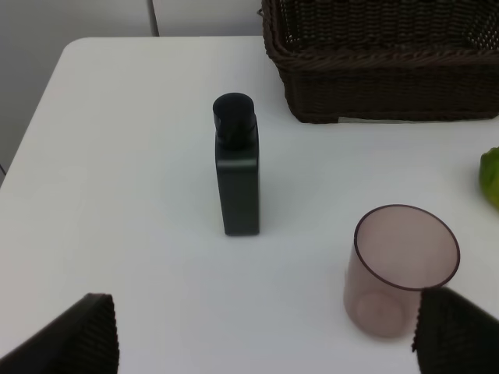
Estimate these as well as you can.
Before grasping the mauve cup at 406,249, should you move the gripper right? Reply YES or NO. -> YES
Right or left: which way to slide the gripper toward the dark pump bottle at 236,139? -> left
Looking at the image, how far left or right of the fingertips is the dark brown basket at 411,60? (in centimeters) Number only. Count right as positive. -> 14.4
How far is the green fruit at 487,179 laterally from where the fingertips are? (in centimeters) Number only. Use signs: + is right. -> 21.4
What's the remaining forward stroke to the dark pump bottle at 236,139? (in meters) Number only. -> 0.233
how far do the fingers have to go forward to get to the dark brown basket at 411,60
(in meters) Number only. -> 0.350
